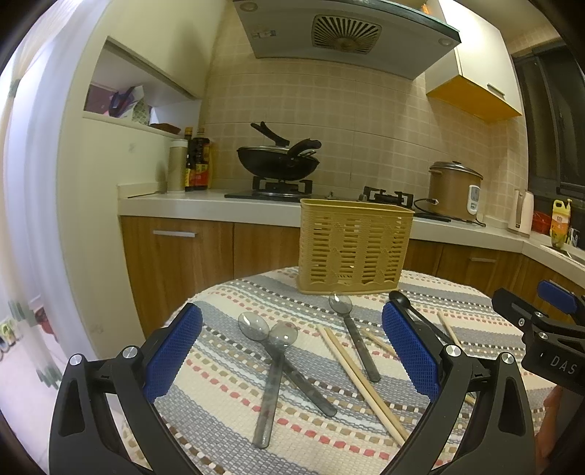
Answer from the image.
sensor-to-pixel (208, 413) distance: 14.1 centimeters
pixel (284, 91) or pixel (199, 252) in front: Pixel (199, 252)
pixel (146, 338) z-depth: 69.9 centimeters
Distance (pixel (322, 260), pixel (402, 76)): 124.7 centimeters
